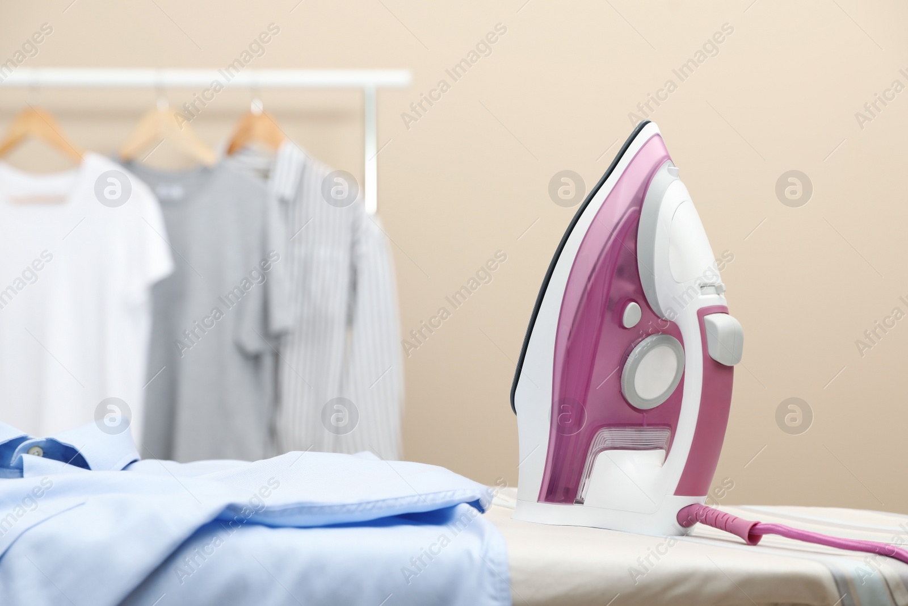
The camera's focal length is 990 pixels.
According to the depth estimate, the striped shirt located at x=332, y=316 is 6.1 feet from the camera.
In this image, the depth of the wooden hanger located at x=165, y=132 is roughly 6.4 feet.
